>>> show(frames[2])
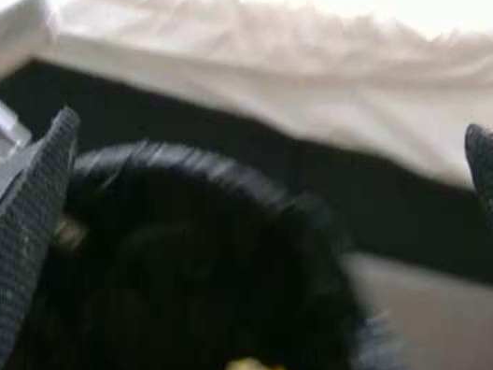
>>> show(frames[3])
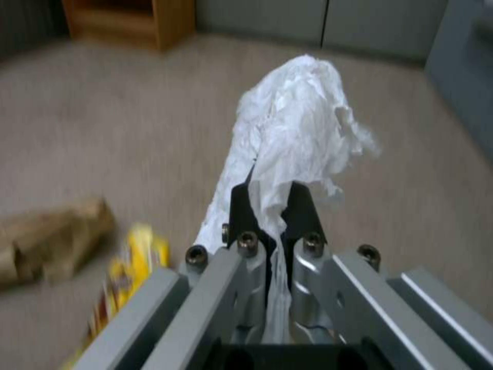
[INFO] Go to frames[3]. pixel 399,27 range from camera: 87.6 cm
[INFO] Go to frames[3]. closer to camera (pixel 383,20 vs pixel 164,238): pixel 164,238
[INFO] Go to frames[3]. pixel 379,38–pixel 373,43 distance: 2.2 cm
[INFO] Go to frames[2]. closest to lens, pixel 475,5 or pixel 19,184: pixel 19,184
